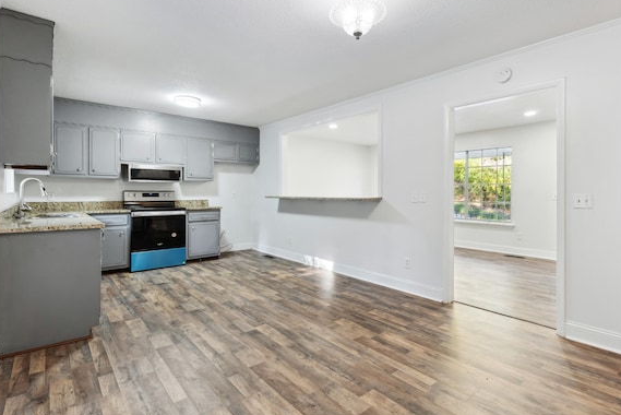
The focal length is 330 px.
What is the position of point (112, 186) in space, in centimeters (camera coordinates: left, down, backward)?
(306, -33, -519)

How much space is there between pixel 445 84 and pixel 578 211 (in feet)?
5.59

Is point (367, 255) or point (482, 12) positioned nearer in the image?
point (482, 12)

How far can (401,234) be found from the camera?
153 inches

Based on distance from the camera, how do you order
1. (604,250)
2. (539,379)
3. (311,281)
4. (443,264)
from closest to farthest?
(539,379), (604,250), (443,264), (311,281)

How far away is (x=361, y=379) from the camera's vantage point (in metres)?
2.07

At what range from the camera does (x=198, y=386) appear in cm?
203

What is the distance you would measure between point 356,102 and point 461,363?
10.9ft

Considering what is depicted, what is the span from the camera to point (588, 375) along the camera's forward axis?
2080 millimetres

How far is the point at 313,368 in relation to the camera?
221 centimetres

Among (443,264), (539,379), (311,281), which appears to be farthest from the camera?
(311,281)

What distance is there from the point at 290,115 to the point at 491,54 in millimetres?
3155

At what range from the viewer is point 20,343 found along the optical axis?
241 cm

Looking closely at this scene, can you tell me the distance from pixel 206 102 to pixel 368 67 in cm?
242

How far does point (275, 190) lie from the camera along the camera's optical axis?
6.00m

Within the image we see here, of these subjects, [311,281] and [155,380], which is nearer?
[155,380]

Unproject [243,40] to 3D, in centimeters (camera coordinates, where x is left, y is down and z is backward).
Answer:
(55, -139, -273)

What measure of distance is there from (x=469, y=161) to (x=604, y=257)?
4.82 metres

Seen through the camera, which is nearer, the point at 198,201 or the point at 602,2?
the point at 602,2

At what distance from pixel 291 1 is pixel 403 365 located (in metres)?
2.53

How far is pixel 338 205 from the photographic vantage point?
480 cm

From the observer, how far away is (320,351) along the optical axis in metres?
2.44

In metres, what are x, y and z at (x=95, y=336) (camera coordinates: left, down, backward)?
(1.72, 1.03, -2.71)
